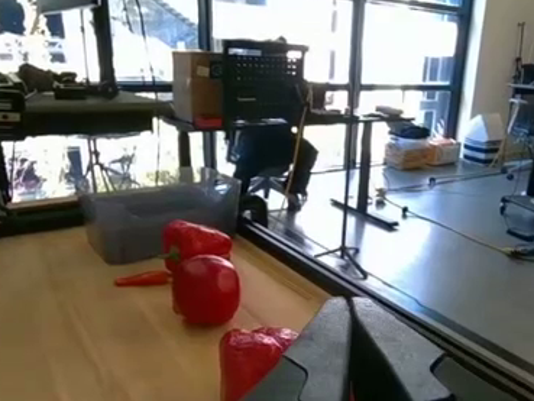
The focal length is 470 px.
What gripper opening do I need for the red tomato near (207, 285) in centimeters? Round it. 6 centimetres
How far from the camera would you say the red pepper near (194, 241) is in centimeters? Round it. 52 centimetres
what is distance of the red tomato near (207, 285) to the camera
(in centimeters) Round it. 43 centimetres
